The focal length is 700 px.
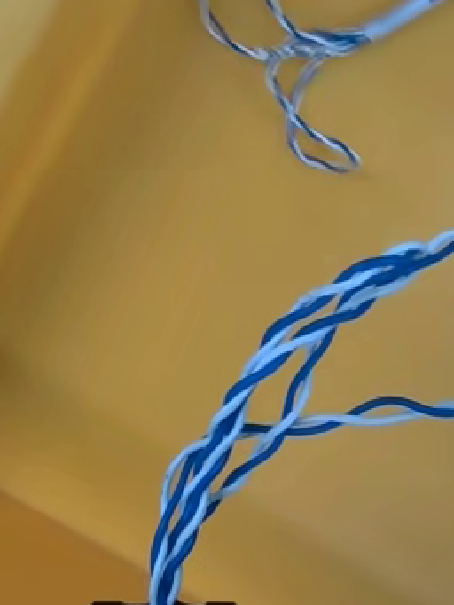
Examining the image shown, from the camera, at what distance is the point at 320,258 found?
0.765 feet

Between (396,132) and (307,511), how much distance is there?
138 millimetres

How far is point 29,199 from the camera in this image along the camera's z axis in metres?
0.23

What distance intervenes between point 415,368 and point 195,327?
0.08 m

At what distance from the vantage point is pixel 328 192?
22.7cm

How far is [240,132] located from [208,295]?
5.5 centimetres

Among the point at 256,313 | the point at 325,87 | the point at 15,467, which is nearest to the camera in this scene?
the point at 325,87

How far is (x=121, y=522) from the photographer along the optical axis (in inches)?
10.46

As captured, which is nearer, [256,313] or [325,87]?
[325,87]

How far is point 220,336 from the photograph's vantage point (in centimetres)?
24.2

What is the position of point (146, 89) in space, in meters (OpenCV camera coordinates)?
(-0.026, -0.067, 0.218)

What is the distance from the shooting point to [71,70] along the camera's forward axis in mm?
211

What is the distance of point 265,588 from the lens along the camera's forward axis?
0.27 metres

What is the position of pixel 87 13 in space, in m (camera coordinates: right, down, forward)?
(-0.041, -0.085, 0.200)

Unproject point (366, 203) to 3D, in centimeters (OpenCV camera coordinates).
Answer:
(4.4, -3.2, 22.8)

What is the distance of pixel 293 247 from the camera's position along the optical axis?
23.2 cm

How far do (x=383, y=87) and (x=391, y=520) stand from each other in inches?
6.00

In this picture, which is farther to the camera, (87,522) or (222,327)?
(87,522)

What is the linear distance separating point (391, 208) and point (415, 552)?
0.423 feet

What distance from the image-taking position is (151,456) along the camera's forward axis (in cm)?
25.7

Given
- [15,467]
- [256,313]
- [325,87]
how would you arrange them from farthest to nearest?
[15,467], [256,313], [325,87]

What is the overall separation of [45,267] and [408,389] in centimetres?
13.1

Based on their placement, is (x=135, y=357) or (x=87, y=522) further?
(x=87, y=522)
